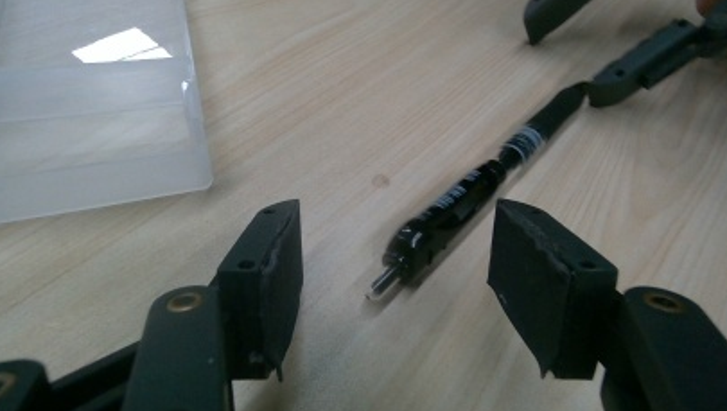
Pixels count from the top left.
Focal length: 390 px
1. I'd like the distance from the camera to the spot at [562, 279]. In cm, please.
6.9 cm.
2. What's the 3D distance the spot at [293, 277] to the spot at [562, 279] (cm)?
Around 5.4 cm, point to point.
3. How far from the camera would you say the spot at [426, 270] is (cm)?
About 12.3 cm.
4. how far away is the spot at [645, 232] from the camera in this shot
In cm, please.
Close to 14.7 cm.
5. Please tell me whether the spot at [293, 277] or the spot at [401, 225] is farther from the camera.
I'd go with the spot at [401, 225].
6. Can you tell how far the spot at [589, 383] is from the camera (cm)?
Roughly 10.8 cm from the viewpoint.
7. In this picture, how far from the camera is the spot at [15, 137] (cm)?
About 12.4 cm.
